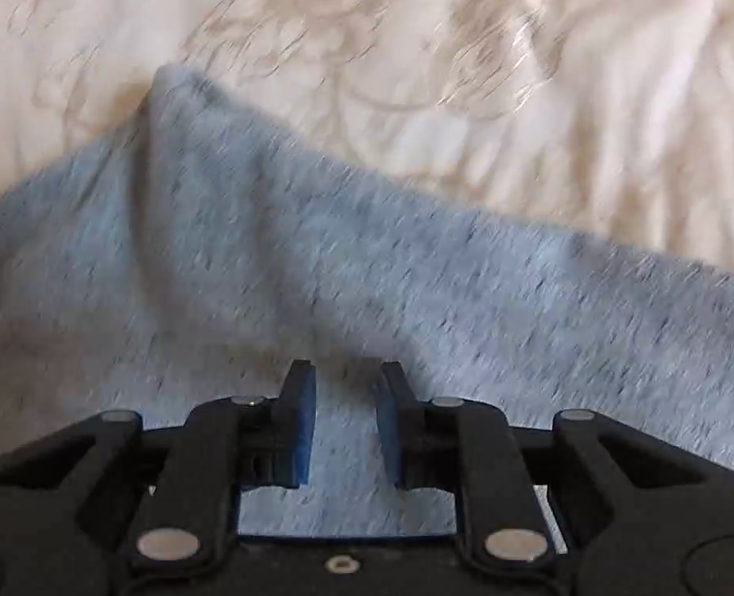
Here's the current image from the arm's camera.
Operator: Now determine: point (x=456, y=191) or point (x=302, y=589), which is farther from the camera? Answer in a sentence.
Robot: Point (x=456, y=191) is deeper.
Operator: Now determine: point (x=105, y=36) or point (x=527, y=503), which is farther from the camera? Answer in a sentence.
Robot: Point (x=105, y=36) is deeper.
Operator: Can you tell how far point (x=361, y=53) is from the camera? Tell me briefly.
Robot: 21.0 centimeters or so.
